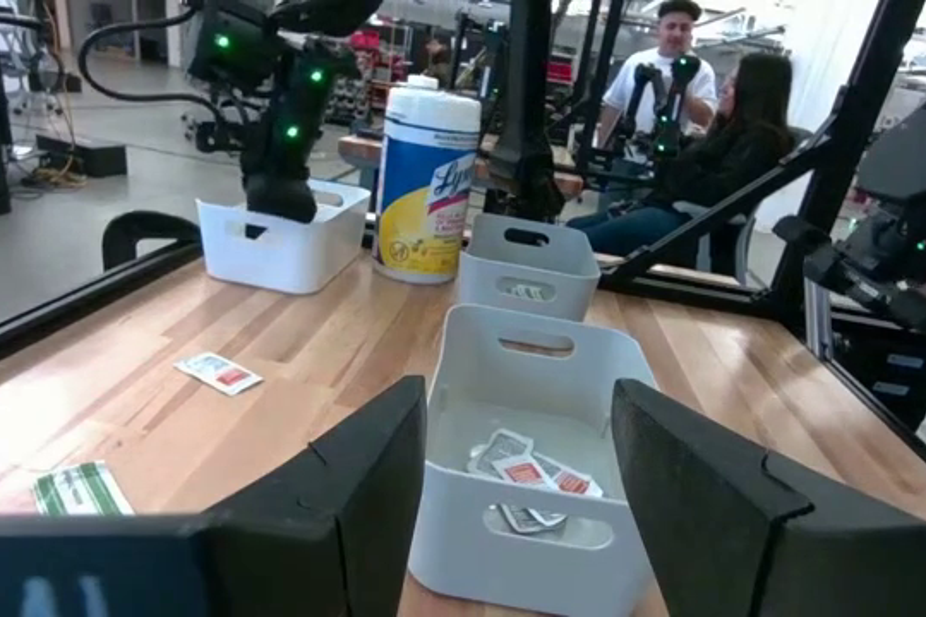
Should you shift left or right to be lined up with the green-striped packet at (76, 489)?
left
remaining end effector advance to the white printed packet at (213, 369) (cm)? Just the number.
29.1
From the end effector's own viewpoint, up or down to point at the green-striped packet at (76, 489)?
down
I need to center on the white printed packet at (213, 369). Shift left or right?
left
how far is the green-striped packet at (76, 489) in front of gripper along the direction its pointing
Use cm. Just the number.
15.3
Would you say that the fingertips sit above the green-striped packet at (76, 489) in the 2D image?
yes
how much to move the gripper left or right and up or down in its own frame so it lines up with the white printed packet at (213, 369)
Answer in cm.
21.7 left, then 13.2 down
